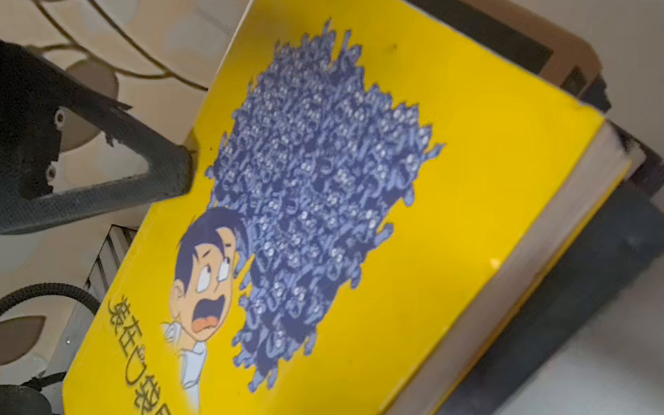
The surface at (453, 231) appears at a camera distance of 0.10 m.
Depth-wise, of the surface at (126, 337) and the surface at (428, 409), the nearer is the surface at (428, 409).
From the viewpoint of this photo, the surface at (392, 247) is 0.11 m away.
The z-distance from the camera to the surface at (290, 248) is 0.14 m.
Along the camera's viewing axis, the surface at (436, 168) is 0.11 m out.
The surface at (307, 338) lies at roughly 0.12 m from the camera.
